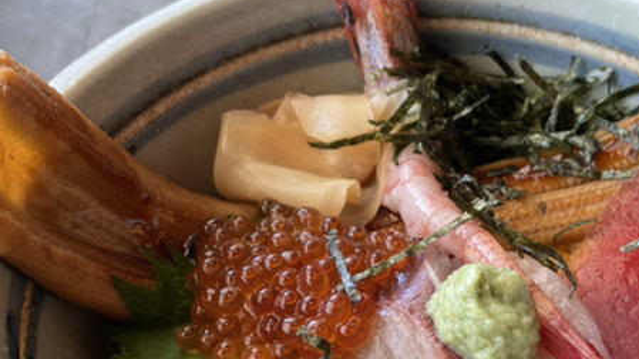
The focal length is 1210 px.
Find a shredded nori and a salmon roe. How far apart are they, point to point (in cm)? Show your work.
Shredded nori: pixel (507, 128), depth ≈ 25.9 cm
Salmon roe: pixel (282, 289), depth ≈ 22.7 cm
Offset in the image plane ≈ 5.6 cm
Depth offset = 25.9 − 22.7 = 3.2 cm
Straight-line distance = √(offset in the image plane² + depth offset²) = √(5.6² + 3.2²) = 6.4 cm
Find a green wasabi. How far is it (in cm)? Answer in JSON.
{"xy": [487, 319], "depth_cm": 20.9}
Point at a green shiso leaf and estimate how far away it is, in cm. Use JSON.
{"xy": [151, 332], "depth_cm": 22.9}
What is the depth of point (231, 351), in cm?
22.1
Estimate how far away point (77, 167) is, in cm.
21.9
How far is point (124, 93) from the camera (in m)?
0.233
